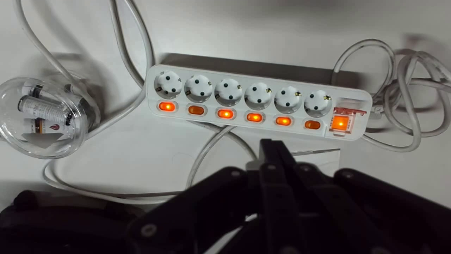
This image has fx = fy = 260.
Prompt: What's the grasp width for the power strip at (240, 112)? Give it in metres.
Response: About 0.073 metres.

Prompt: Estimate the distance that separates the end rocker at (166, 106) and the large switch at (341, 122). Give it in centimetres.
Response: Around 25.1 centimetres.

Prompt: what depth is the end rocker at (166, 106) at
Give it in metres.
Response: Looks like 0.370 metres.

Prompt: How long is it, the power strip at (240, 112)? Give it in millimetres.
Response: 314 millimetres end to end.

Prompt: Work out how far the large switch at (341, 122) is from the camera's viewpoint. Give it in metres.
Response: Looks like 0.371 metres.

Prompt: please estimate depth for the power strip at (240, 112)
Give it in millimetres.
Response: 369 millimetres, roughly.

